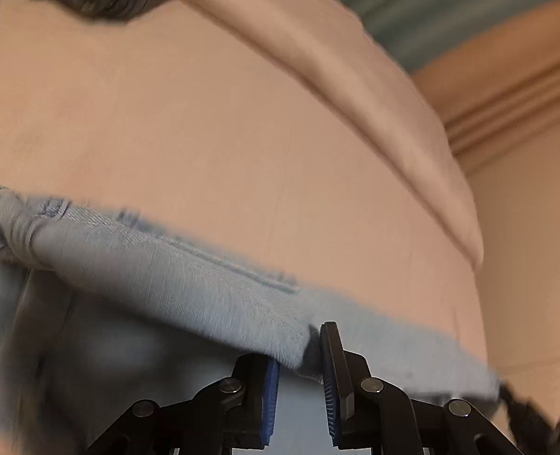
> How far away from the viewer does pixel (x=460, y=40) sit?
34.5 inches or so.
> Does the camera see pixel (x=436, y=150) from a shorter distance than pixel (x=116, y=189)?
nope
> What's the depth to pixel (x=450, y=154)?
It's roughly 40.4 inches from the lens.
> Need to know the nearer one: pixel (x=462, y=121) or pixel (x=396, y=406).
Pixel (x=396, y=406) is the nearer one.
